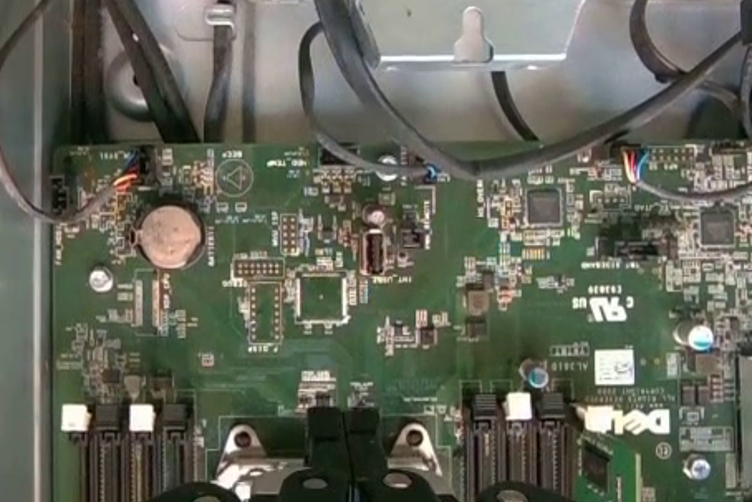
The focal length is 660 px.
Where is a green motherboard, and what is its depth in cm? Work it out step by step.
Position in the image: (252, 285)
Edges: (54, 349), (740, 361)
Size in the image = √((740 - 54)² + (361 - 349)²) = 686 px
Actual size ≈ 22.6 cm
Distance = focal length × actual size / size in the image = 660 × 22.6 / 686 = 21.7 cm
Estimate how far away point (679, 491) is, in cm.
21.3
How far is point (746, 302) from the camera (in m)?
0.22
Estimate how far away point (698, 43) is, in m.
0.23
